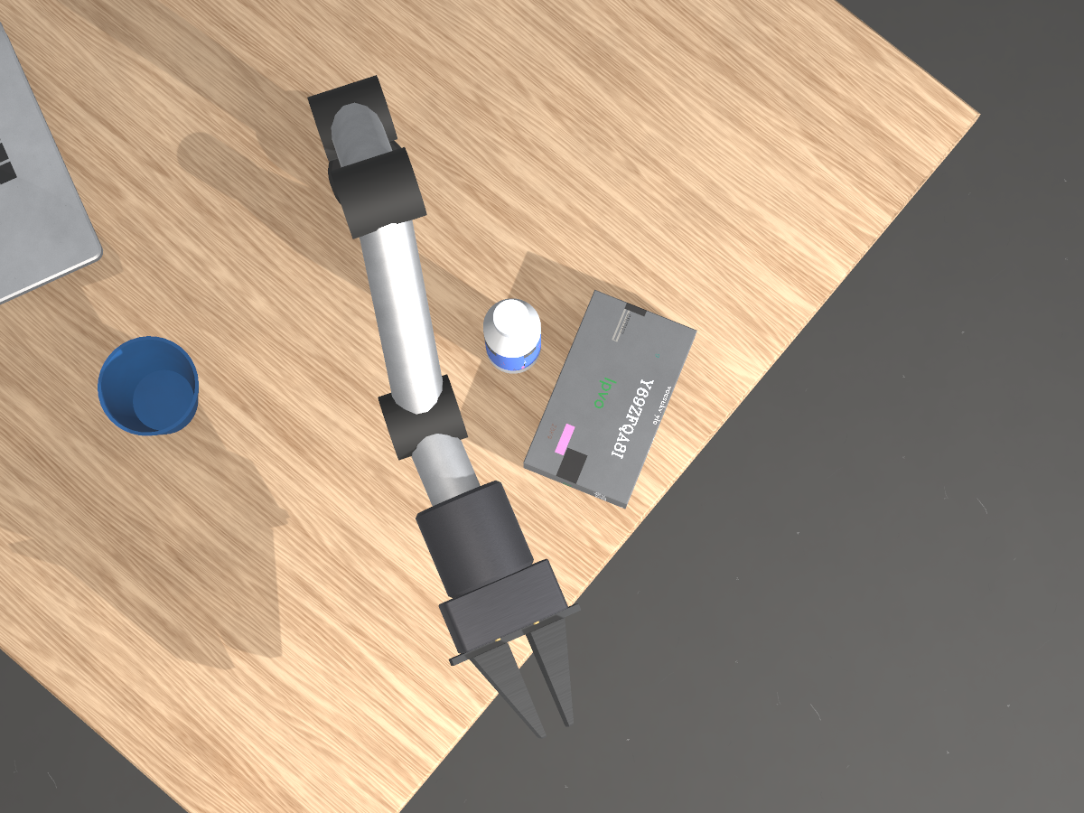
Input: distance camera the box at (610,399)
Answer in m. Just the number.
Output: 1.86
Input: depth from camera for the bottle at (512,335)
Answer in m. Just the number.
Output: 1.78
Input: Distance of the cup at (149,387) from the lens (m)? Just the number.
Output: 1.89
Input: distance camera the point at (596,460)
Answer in m. Just the number.
Output: 1.85
Input: The point at (153,434) is how far from the camera (m)? Just the number.
Output: 1.81
Input: what depth is the point at (275,5) at
Answer in m. Just the number.
Output: 1.96
Input: What is the depth value of the point at (492,236) (m)? Just the number.
Output: 1.92
